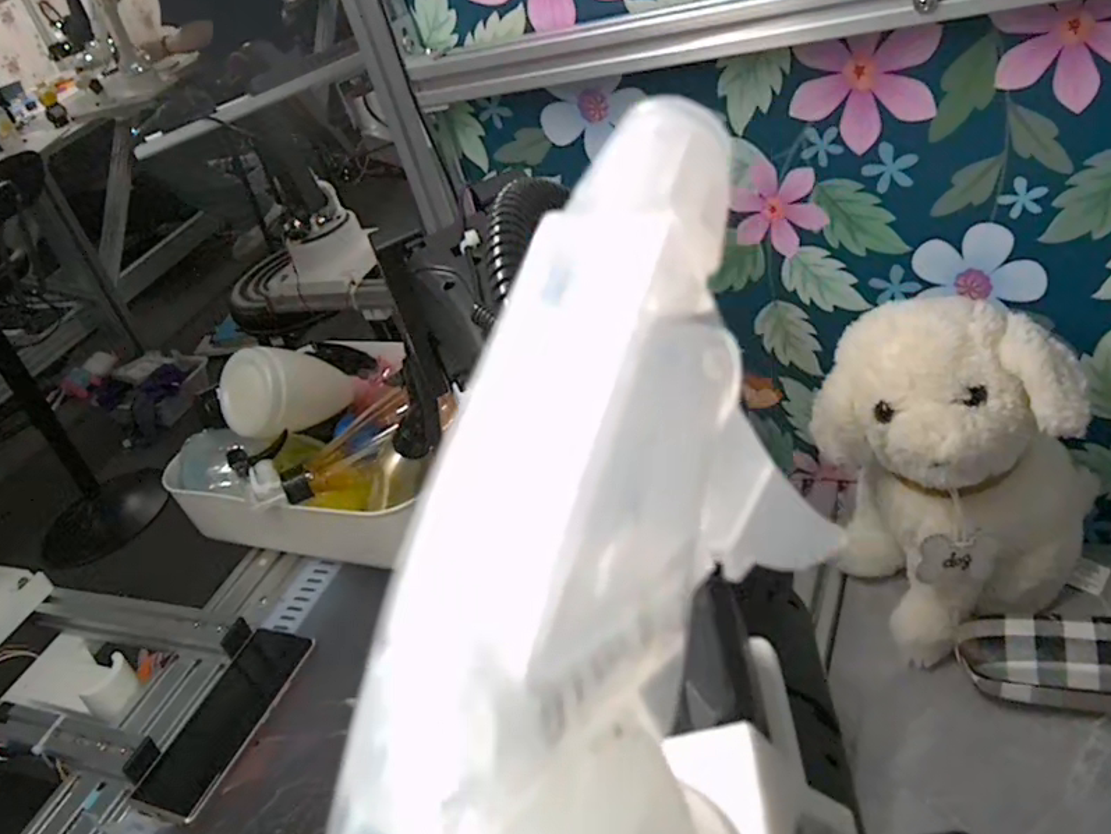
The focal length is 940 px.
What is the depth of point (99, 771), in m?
0.775
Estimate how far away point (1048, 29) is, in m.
0.541
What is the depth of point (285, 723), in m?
0.770
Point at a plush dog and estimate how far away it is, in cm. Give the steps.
Pixel: (954, 398)
Edge pixels: (926, 296), (993, 611)
Apparent size = √((993 − 926)² + (611 − 296)²) = 322 px
True size ≈ 20.2 cm
Depth = focal length × true size ÷ apparent size = 940 × 20.2 ÷ 322 = 59.0 cm
